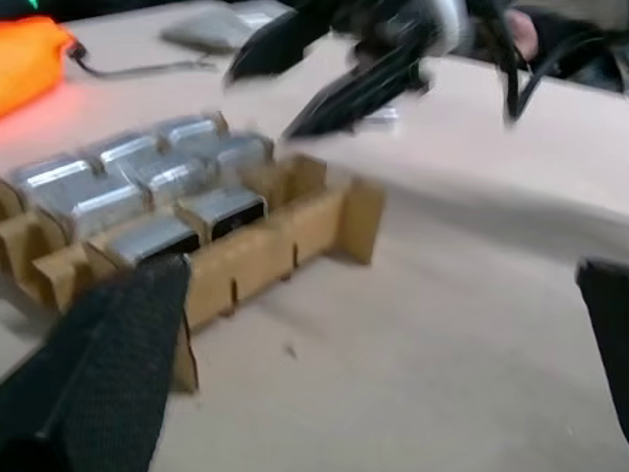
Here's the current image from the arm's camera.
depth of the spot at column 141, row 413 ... 7.9 cm
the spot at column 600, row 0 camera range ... 28.2 cm
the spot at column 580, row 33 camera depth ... 30.8 cm
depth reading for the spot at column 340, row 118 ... 27.6 cm
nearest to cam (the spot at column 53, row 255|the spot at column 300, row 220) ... The spot at column 53, row 255
